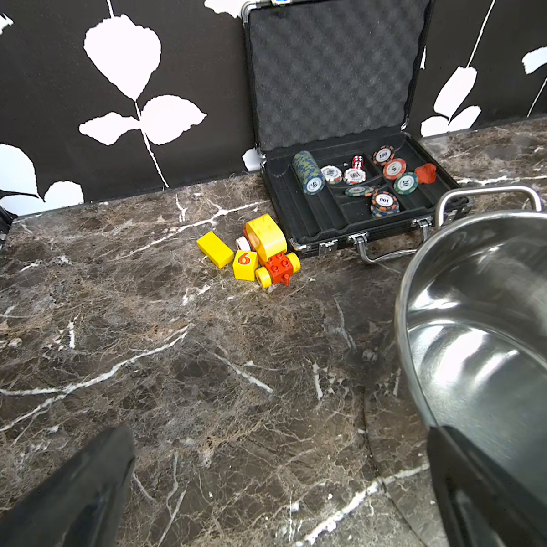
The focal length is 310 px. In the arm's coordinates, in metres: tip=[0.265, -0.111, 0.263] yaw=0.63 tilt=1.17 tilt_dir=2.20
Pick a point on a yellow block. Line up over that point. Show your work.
Yellow block: pixel (214, 247)
Where the gripper would land: (282, 506)
Gap right in the image ≈ -0.099 m
Gap up in the image ≈ 0.295 m
Image right, in the arm's axes = (cos(yaw), sin(yaw)) = (cos(0.63), sin(0.63)) = (0.808, 0.589)
Image up, in the arm's axes = (-sin(yaw), cos(yaw)) = (-0.589, 0.808)
Move = gap right × image right + gap up × image up = -0.099 × (0.808, 0.589) + 0.295 × (-0.589, 0.808) = (-0.254, 0.180) m
Target = tip + move = (0.265, -0.111) + (-0.254, 0.180) = (0.011, 0.069) m
Distance to move = √((-0.254)² + 0.180²) = 0.311 m
Already lined up (within 0.02 m)? 0.311 ≥ 0.02, so no
